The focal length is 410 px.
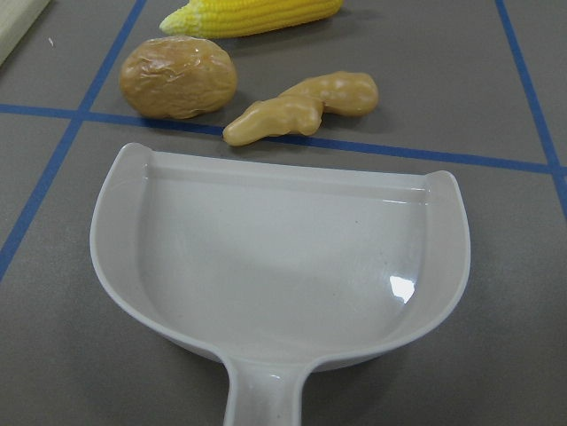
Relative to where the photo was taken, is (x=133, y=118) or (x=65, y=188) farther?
(x=133, y=118)

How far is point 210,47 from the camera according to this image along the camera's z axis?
319 millimetres

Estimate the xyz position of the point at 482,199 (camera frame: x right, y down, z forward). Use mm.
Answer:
(151, -12, 315)

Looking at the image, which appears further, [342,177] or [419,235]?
[342,177]

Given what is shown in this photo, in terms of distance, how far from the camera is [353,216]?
299mm

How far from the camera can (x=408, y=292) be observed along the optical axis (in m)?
0.27

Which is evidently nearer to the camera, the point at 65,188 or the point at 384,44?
the point at 65,188

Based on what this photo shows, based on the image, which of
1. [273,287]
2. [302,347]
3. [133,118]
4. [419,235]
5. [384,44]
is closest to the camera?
[302,347]

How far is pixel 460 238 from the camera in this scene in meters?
0.27

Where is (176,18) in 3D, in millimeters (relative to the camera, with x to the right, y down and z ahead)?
(-98, -179, 375)

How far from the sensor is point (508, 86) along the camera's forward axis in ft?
1.27

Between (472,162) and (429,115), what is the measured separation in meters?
0.06

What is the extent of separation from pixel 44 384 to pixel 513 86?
1.450 feet

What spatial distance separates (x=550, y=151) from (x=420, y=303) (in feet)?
0.64

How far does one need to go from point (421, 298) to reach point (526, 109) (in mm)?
225

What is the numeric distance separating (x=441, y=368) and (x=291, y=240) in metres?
0.12

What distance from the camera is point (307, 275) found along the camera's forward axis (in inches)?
10.73

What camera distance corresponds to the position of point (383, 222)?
0.30 m

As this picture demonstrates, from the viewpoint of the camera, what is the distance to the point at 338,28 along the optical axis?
0.43 meters

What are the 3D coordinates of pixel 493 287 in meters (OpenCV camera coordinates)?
(0.140, 0.048, 0.275)

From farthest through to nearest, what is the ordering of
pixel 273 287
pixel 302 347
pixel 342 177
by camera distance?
pixel 342 177, pixel 273 287, pixel 302 347

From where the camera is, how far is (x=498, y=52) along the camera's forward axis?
41.5 cm

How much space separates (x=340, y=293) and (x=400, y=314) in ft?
0.13
